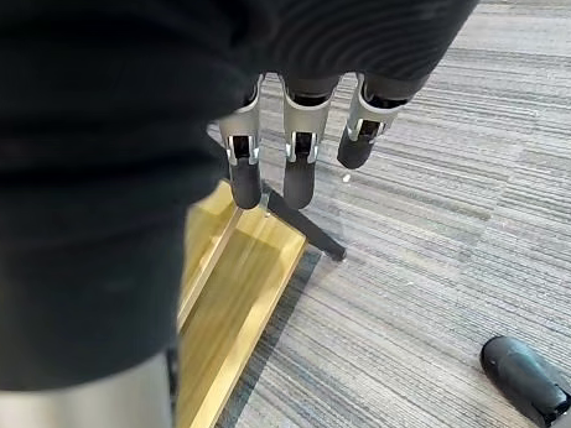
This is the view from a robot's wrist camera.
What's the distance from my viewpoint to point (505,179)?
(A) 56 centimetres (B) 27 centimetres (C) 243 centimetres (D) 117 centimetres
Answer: A
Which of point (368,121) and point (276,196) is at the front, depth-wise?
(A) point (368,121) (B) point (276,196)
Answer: A
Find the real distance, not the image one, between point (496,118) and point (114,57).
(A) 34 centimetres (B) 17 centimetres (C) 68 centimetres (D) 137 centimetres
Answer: C
